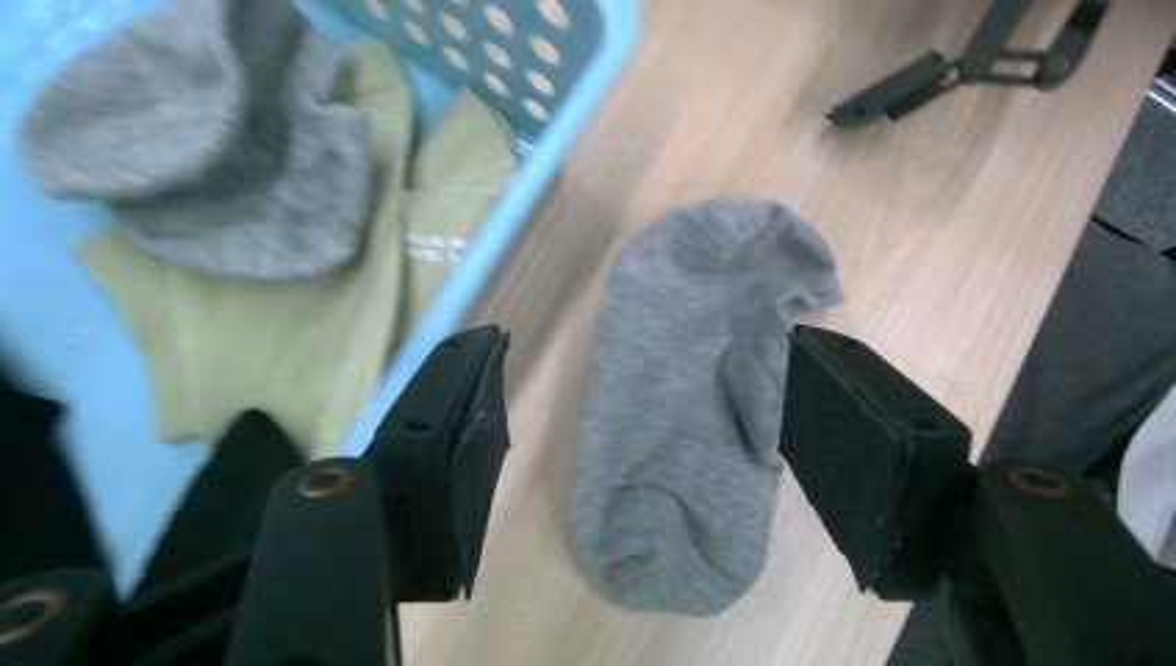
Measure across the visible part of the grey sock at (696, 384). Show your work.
Actual size: about 13.7 cm
Edge pixels: (633, 605), (750, 200)
Size in the image = sqrt((750 - 633)^2 + (605 - 200)^2) = 422 px
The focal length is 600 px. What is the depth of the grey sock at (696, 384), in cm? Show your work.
Depth = focal length * actual size / size in the image = 600 * 13.7 / 422 = 19.5 cm
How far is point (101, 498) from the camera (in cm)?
17.9
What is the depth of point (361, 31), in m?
0.205
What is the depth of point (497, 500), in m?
0.200
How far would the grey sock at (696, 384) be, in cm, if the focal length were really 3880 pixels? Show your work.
Depth = focal length * actual size / size in the image = 3880 * 13.7 / 422 = 126.0 cm
